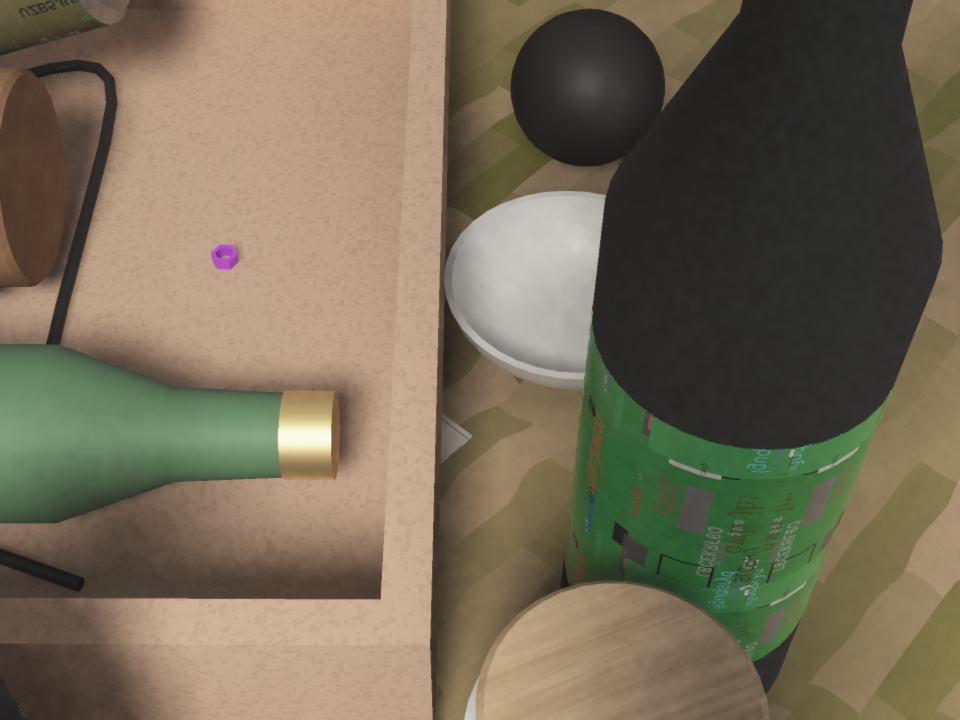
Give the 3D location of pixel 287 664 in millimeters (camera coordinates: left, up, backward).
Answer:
(52, -83, -360)

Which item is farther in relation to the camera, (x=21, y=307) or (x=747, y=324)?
(x=21, y=307)

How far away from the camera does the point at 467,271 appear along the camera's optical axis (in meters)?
0.519

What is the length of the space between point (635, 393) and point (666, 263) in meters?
0.041

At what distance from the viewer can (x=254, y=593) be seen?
0.443 metres

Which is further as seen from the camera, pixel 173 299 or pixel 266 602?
pixel 173 299

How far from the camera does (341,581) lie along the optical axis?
0.446 m

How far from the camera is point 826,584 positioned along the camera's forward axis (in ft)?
1.482

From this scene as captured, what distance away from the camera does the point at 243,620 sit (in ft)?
1.167

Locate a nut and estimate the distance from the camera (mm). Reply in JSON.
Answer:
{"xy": [222, 253], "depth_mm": 543}

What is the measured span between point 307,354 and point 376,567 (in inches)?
3.94

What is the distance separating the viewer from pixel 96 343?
0.513 m

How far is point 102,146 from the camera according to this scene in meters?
0.580

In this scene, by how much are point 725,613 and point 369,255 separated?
245 millimetres

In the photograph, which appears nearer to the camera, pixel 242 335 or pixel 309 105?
pixel 242 335

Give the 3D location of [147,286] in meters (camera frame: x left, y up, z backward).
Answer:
(0.134, 0.030, -0.533)

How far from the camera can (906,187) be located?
268 millimetres

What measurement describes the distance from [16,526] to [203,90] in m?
0.242
